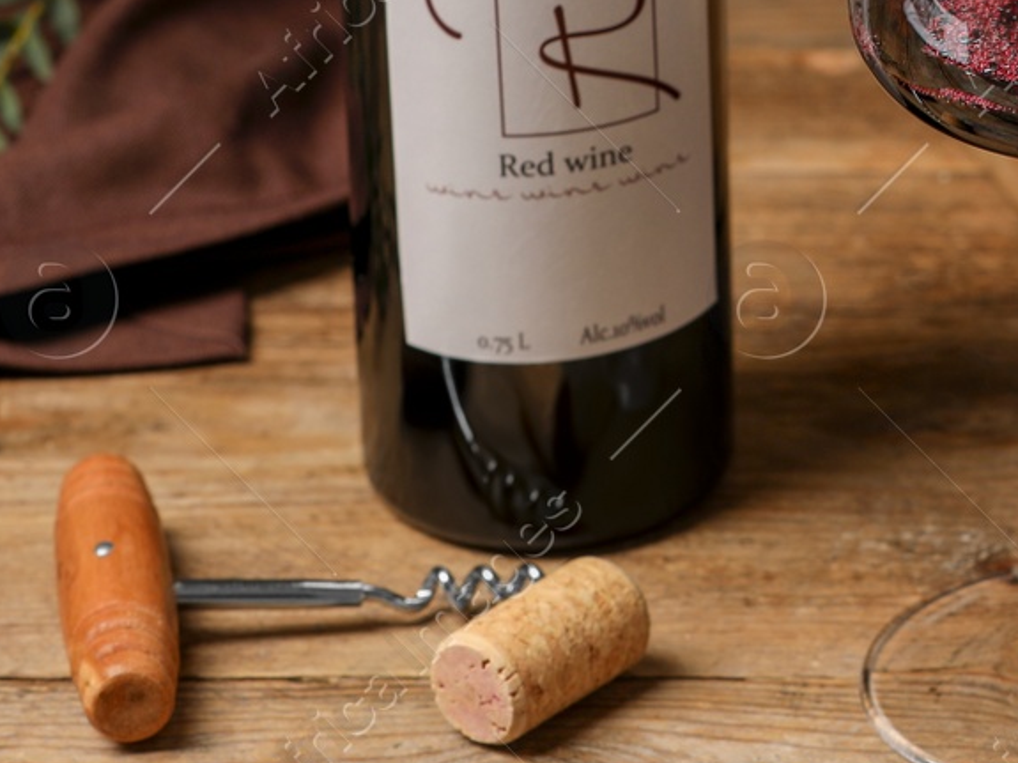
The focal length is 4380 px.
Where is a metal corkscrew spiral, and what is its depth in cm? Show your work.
Position in the image: (369, 592)
Endpoints: (179, 597), (539, 579)
Size in pixels = √((539 − 179)² + (597 − 579)²) = 360 px
True size ≈ 6.8 cm
Depth = focal length × true size / size in pixels = 4380 × 6.8 / 360 = 82.7 cm
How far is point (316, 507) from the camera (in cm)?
86.4
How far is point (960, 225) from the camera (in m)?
0.977
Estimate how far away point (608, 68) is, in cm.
81.8
